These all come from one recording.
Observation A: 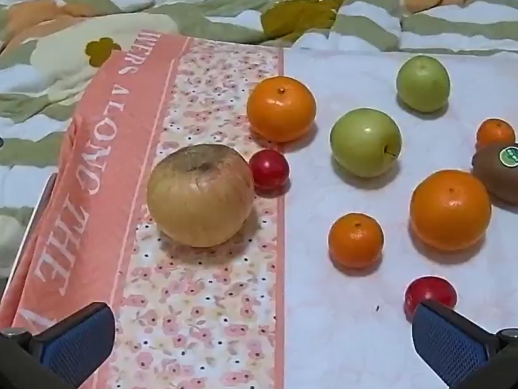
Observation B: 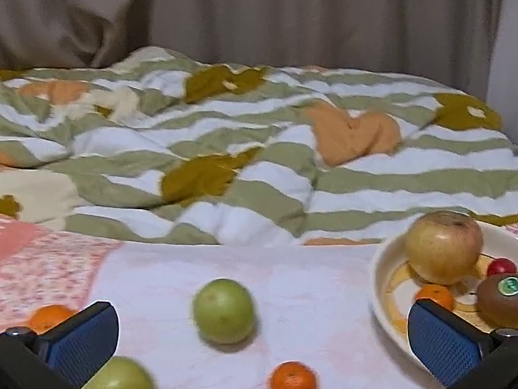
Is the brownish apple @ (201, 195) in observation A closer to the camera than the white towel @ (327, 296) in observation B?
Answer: yes
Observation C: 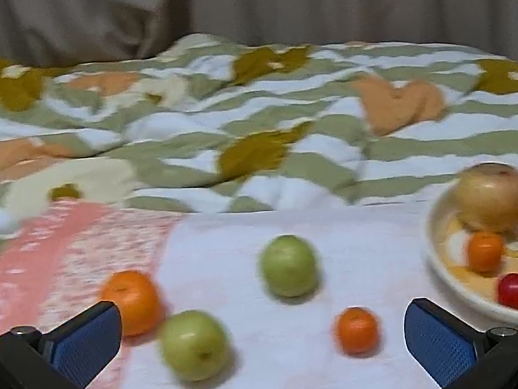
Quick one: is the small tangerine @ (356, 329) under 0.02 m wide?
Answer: no
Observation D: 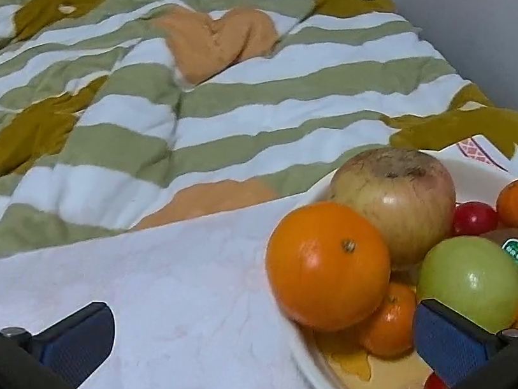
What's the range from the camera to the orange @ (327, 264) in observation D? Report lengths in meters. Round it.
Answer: 0.20 m
